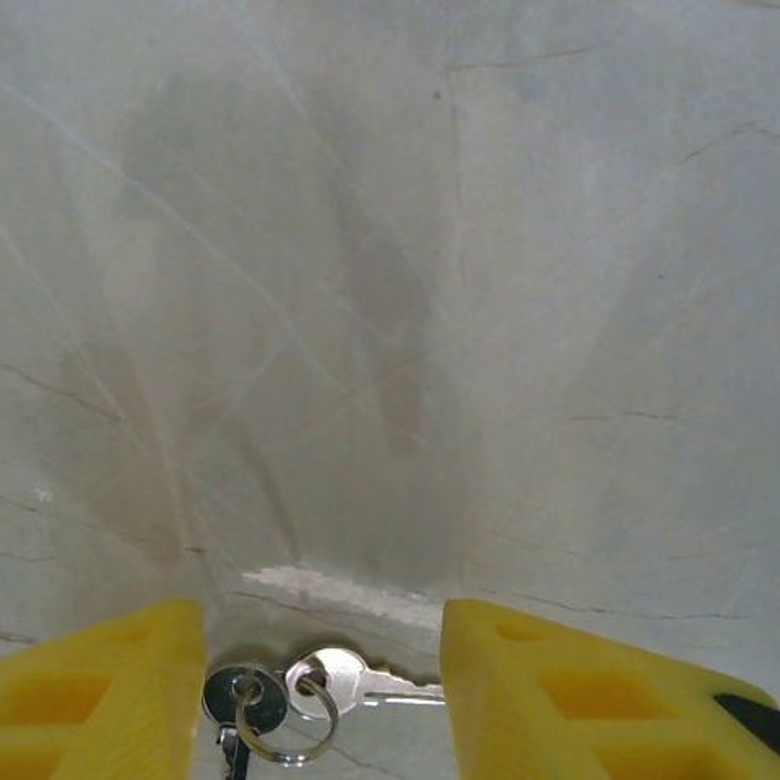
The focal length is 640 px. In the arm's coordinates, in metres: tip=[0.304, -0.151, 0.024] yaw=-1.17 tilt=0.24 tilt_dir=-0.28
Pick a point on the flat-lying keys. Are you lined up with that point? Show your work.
Flat-lying keys: at (239, 691)
Going straight down, the gripper lands at: (314, 603)
Offset right in the image ≈ -0.013 m
Offset up in the image ≈ -0.015 m
Image right, in the arm's axes = (cos(yaw), sin(yaw)) = (cos(-1.17), sin(-1.17)) = (0.390, -0.921)
Image up, in the arm's axes = (-sin(yaw), cos(yaw)) = (0.921, 0.390)
Move = offset right · image right + offset up · image up = -0.013 · (0.390, -0.921) + (-0.015) · (0.921, 0.390) = (-0.019, 0.006) m
Goal = tip + move = (0.304, -0.151) + (-0.019, 0.006) = (0.285, -0.145) m
Length of the move = √((-0.019)² + 0.006²) = 0.01992 m
Lined up (within 0.02 m)? 0.01992 < 0.02, so yes
